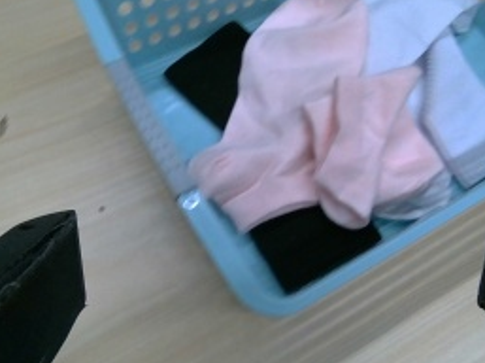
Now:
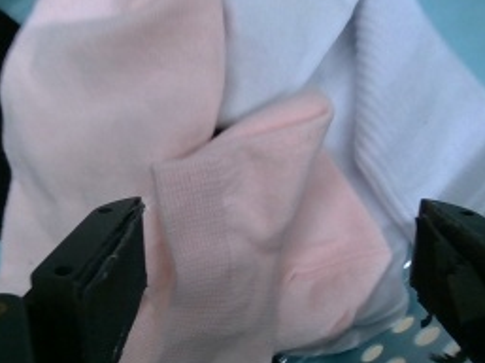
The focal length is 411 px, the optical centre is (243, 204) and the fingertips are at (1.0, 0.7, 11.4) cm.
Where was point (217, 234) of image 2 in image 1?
[358, 119]
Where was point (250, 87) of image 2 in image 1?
[374, 67]
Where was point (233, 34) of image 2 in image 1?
[369, 43]
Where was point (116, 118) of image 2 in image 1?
[306, 69]
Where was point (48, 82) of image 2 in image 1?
[270, 51]
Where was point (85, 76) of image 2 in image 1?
[291, 50]
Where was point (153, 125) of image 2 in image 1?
[325, 74]
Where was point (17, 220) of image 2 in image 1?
[238, 113]
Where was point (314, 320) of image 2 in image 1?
[399, 182]
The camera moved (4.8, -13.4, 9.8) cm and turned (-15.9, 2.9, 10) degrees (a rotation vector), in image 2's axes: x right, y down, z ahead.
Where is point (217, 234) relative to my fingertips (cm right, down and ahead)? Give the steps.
Match in image 1: (358, 119)
Lens distortion: small
Without the rotation = (358, 119) rotated by (15.9, -2.9, -10) degrees = (319, -28)
Parallax in y = -28 - 234 = -262 px
Pixels from centre = -28 - 204 = -232 px
Depth = (focal length * move down - pixels from centre * move ahead) / parallax = (411 * (-13.4) - (-232) * 9.8) / (-262) = (-5507.4 - (-2273.6)) / (-262) = -3233.8 / (-262) = 12.3 cm
Right of the camera = (x - centre x) * depth / focal length = (217 - 243) * 12.3 / 411 = -0.8 cm
Down from the camera = (y - centre y) * depth / focal length = (234 - 204) * 12.3 / 411 = 0.9 cm
Offset = (right, down, depth) - fingertips = (-0.8, 0.9, 12.3) - (1.0, 0.7, 11.4) = (-1.8, 0.2, 0.9) cm
Between the fingers? maybe
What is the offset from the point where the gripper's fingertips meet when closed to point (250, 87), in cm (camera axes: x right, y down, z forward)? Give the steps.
Match in image 1: (374, 67)
Lens distortion: small
Without the rotation = (374, 67) rotated by (15.9, -2.9, -10) degrees = (330, -96)
Parallax in y = -96 - 87 = -183 px
Pixels from centre = -96 - 204 = -300 px
Depth = (focal length * move down - pixels from centre * move ahead) / parallax = (411 * (-13.4) - (-300) * 9.8) / (-183) = (-5507.4 - (-2940)) / (-183) = -2567.4 / (-183) = 14.0 cm
Right of the camera = (x - centre x) * depth / focal length = (250 - 243) * 14.0 / 411 = 0.2 cm
Down from the camera = (y - centre y) * depth / focal length = (87 - 204) * 14.0 / 411 = -4.0 cm
Offset = (right, down, depth) - fingertips = (0.2, -4.0, 14.0) - (1.0, 0.7, 11.4) = (-0.8, -4.7, 2.6) cm
Between the fingers? no
